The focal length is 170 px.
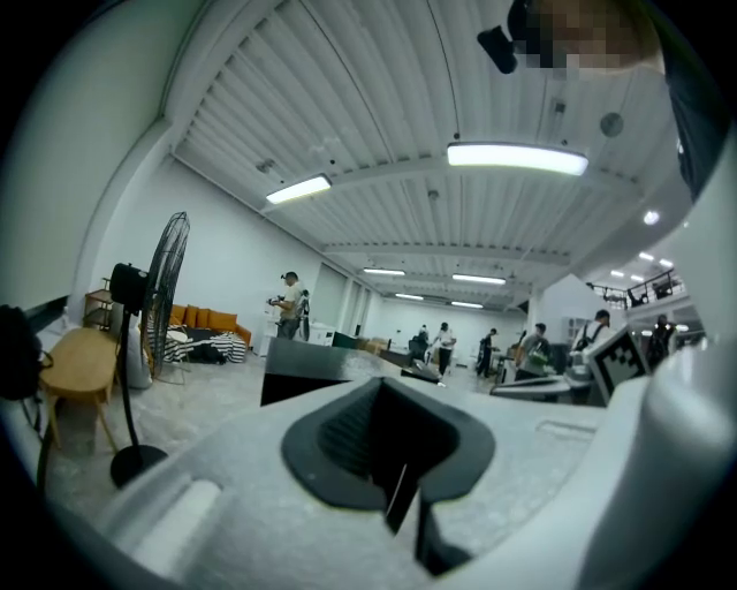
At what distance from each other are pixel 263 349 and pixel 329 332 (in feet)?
5.823

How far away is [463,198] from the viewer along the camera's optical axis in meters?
1.929

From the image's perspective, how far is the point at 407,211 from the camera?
246.5 centimetres

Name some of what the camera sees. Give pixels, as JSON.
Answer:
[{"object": "fridge", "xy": [303, 372]}]

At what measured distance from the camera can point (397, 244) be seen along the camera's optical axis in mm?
3502

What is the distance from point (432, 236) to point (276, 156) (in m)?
2.736

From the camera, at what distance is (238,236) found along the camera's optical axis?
253.3cm

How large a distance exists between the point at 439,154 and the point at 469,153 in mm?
501

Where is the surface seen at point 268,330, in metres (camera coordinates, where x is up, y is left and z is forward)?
(-0.667, 1.881, 2.817)

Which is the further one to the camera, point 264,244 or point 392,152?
point 264,244

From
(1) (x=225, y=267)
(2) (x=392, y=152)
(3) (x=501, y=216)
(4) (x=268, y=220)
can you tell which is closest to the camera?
(2) (x=392, y=152)

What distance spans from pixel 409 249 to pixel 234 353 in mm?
3488

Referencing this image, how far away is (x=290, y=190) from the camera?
1.863m

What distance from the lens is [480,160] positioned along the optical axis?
1.056m

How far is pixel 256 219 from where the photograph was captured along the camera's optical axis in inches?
108.54

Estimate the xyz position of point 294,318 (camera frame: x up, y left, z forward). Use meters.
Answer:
(-0.403, 1.251, 2.589)

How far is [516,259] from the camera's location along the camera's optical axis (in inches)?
102.17

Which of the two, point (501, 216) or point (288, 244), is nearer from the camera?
point (501, 216)
